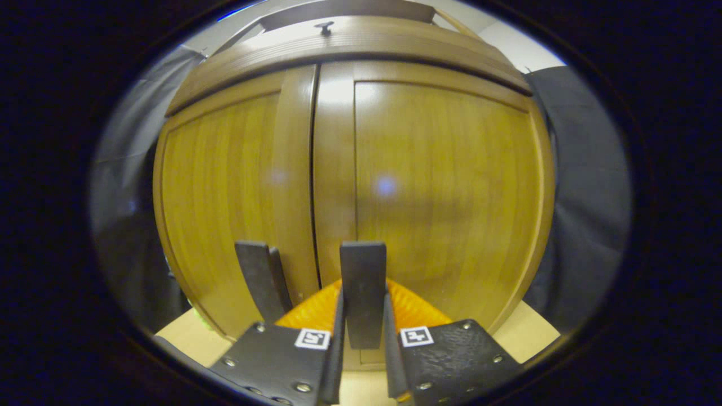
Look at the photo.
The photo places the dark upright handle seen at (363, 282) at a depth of 106 mm.
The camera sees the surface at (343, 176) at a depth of 130 mm.
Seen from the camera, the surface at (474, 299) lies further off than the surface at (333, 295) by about 45 mm.
